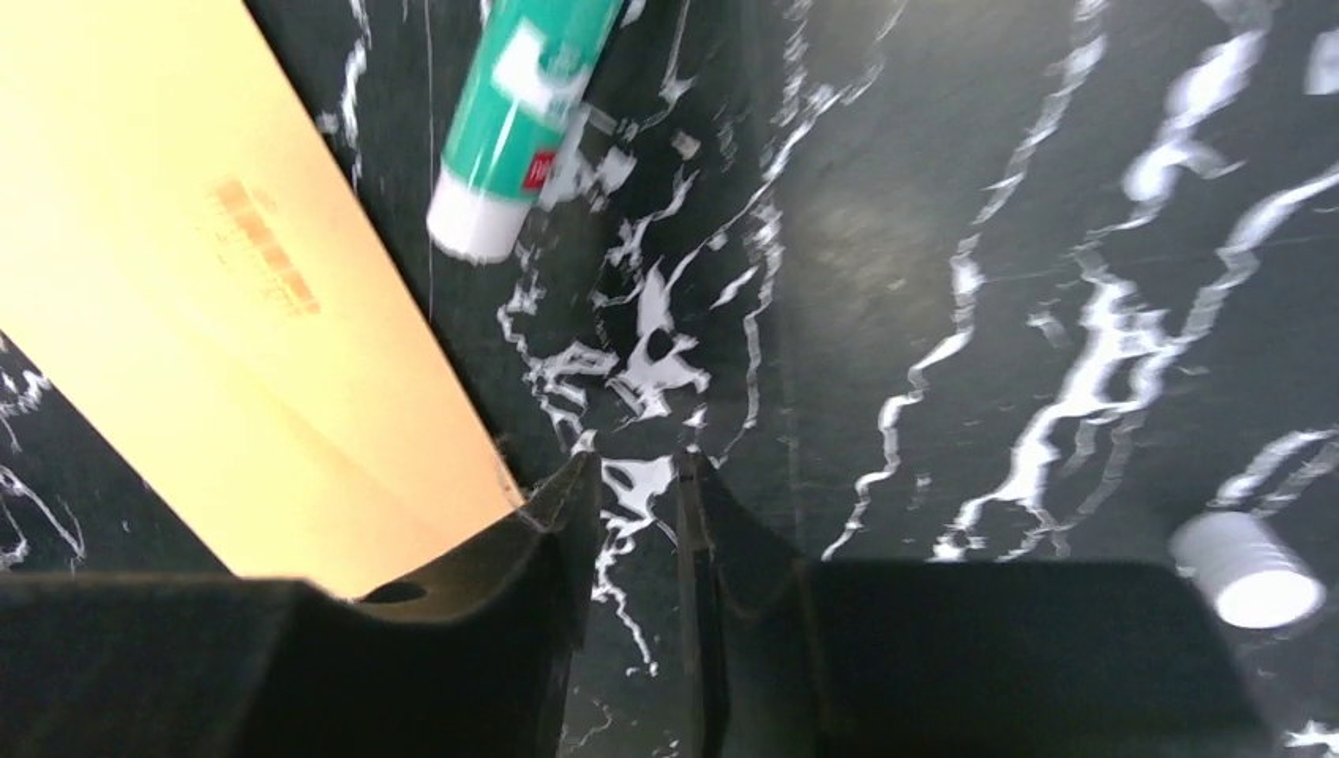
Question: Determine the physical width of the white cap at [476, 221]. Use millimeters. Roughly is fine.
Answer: 17 millimetres

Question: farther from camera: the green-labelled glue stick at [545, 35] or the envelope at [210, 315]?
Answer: the envelope

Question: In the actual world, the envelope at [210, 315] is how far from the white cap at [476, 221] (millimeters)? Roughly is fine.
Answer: 84 millimetres

